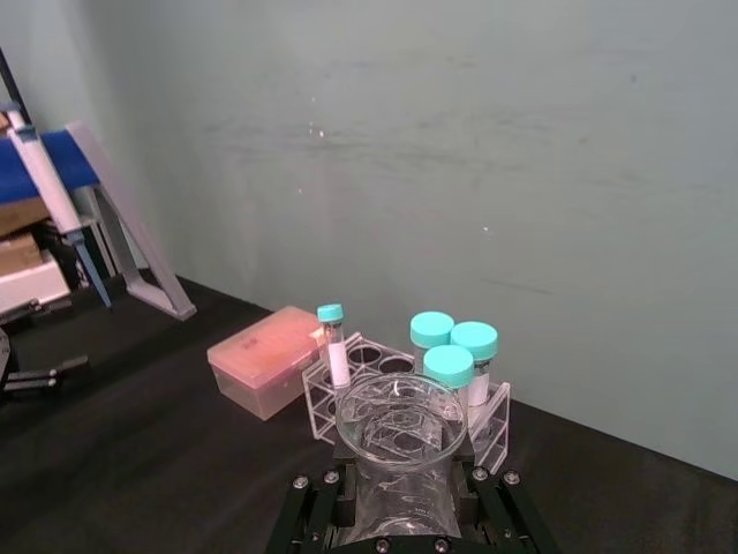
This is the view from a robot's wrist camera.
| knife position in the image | Not in the image. |
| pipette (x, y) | (46,186) |
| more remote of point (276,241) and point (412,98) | Point (276,241). |
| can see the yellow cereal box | NO. |
